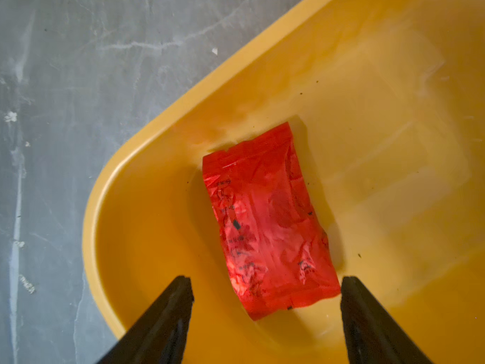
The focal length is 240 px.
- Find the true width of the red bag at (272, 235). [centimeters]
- 5.3 cm
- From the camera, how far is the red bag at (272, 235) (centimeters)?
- 12.3 cm
